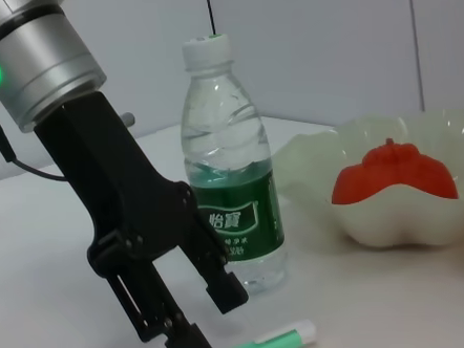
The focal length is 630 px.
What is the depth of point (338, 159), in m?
0.576
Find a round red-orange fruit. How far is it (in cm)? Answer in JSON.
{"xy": [397, 173], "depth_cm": 45.4}
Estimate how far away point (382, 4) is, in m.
0.687
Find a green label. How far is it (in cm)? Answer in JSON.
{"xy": [230, 190], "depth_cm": 41.8}
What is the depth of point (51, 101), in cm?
32.6
